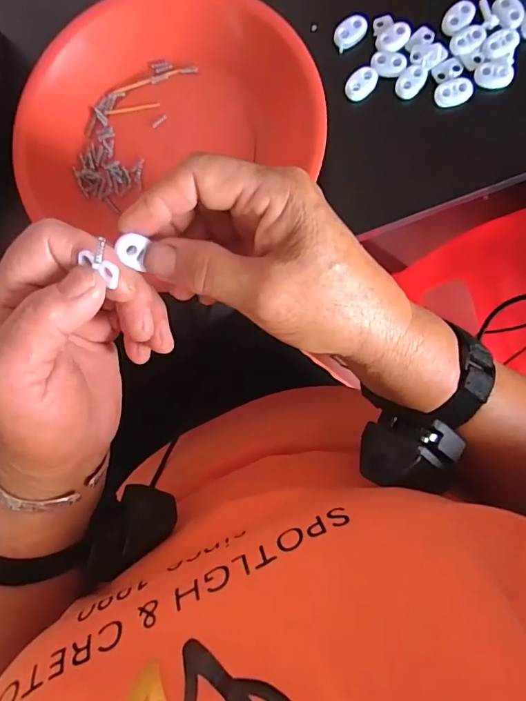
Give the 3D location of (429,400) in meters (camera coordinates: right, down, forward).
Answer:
(0.085, 0.026, 0.238)

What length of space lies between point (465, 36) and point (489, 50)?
1.8cm

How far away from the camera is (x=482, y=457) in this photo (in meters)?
0.26

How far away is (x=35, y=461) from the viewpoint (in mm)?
203

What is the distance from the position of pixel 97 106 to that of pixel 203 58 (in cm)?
7.9

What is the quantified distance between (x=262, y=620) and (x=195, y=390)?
0.817ft

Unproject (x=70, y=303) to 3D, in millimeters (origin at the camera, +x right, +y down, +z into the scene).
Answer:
(-74, -18, 180)

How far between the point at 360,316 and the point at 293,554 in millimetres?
105

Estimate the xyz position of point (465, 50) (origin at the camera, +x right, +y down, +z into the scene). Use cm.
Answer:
(12.7, -18.8, 29.3)

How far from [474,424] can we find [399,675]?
0.459 ft

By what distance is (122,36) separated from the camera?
1.000 feet

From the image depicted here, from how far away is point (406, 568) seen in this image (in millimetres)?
174

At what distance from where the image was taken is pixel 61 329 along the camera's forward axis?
0.599 ft

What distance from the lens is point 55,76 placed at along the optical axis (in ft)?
0.99

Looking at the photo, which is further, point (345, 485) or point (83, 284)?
point (345, 485)

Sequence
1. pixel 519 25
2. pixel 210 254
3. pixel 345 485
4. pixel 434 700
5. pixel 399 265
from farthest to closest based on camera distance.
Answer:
pixel 399 265, pixel 519 25, pixel 345 485, pixel 210 254, pixel 434 700

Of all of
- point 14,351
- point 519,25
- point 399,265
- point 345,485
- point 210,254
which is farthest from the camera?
point 399,265

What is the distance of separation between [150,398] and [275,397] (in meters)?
0.11

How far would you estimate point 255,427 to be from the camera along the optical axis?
36.6 cm

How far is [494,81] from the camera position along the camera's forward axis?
0.949ft

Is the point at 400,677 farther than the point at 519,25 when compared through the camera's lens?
No

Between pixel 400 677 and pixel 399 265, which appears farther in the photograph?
pixel 399 265

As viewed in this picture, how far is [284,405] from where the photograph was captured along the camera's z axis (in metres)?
0.38
